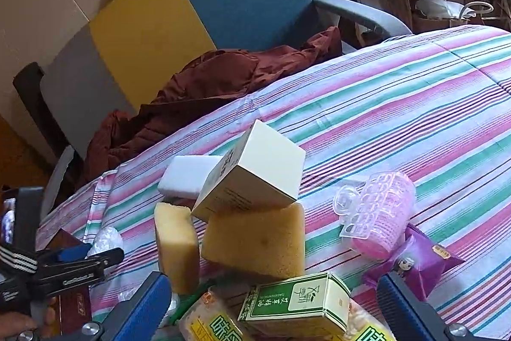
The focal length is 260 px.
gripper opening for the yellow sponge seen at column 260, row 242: 4.6 cm
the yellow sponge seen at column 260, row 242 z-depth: 18.6 cm
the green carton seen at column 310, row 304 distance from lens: 14.2 cm
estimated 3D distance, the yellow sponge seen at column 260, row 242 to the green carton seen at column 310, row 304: 6.1 cm
